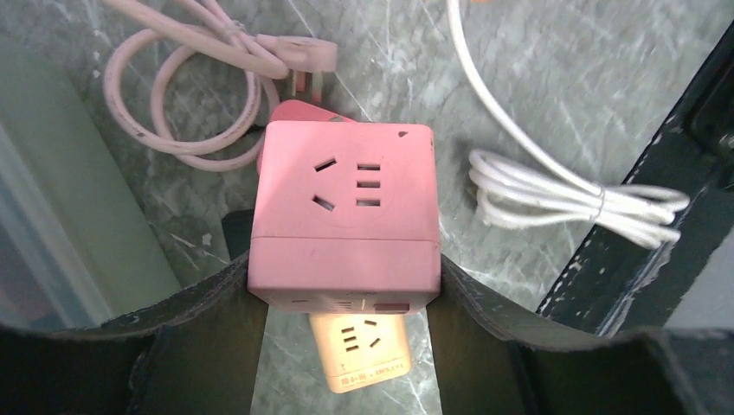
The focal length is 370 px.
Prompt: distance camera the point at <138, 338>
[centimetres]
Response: That's 6.0 cm.

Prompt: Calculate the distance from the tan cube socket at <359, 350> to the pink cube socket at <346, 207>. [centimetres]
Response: Around 13.9 cm, point to point.

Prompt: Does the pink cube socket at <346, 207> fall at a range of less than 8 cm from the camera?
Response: No

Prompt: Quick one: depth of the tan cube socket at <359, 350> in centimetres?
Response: Looks like 22.7 cm.

